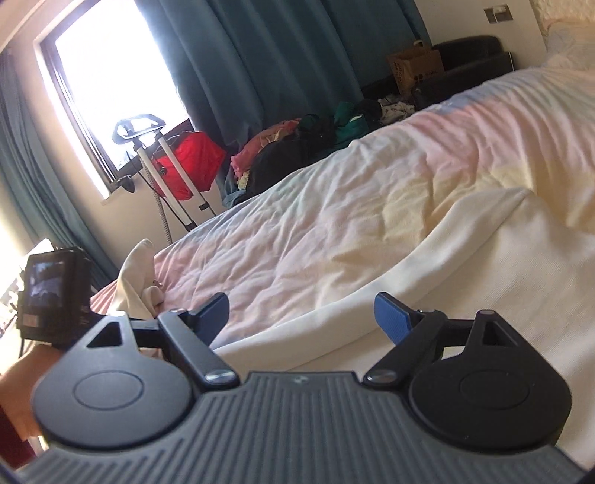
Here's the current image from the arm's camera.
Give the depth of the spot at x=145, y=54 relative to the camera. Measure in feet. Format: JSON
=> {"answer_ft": 4.1}
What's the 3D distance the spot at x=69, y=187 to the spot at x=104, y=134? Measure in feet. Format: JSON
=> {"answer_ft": 1.4}
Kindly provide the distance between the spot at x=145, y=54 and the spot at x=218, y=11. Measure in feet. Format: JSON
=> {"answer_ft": 1.8}
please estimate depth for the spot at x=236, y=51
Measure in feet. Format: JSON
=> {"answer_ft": 4.1}
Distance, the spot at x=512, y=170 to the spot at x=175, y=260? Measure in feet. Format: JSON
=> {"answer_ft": 2.0}
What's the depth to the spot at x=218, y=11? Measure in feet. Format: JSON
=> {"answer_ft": 3.7}
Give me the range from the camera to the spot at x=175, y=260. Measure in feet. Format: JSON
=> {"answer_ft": 1.7}
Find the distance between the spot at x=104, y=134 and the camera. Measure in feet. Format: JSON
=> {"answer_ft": 4.6}
